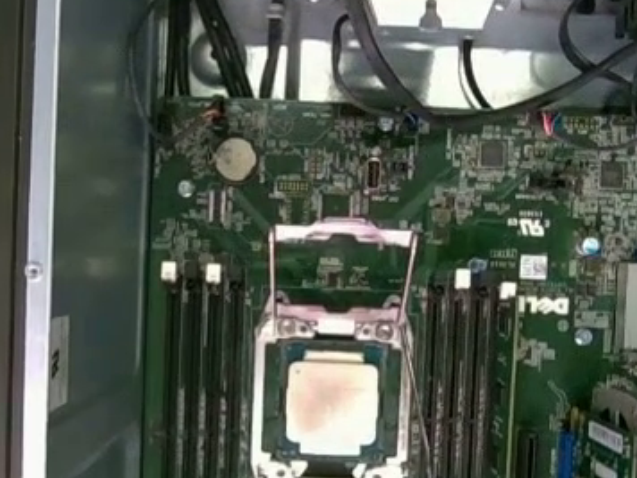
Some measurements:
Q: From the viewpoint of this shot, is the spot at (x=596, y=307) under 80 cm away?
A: yes
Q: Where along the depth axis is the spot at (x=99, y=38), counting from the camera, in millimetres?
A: approximately 258 mm
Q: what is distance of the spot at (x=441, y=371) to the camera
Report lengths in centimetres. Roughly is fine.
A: approximately 34 cm
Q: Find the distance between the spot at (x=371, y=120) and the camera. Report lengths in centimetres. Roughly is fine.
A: approximately 35 cm
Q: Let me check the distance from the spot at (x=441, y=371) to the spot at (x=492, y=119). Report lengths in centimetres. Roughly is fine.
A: approximately 12 cm
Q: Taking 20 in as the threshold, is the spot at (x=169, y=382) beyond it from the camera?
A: no
